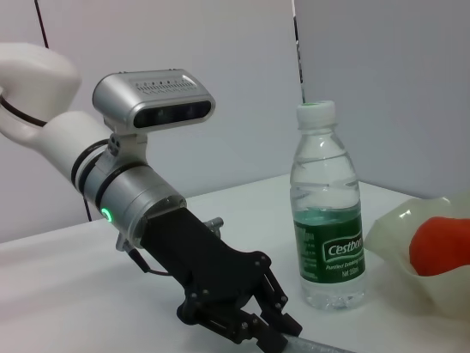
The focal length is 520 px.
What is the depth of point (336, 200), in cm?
42.3
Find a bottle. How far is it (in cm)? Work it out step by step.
Location: (324, 182)
Edges: (318, 102), (333, 308)
Apparent size = sqrt((333 - 318)^2 + (308 - 102)^2) = 207 px
True size: about 17.4 cm
Distance from the camera = focal length * true size / apparent size = 520 * 17.4 / 207 = 43.7 cm
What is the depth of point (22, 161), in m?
0.80
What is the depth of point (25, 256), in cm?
70.4
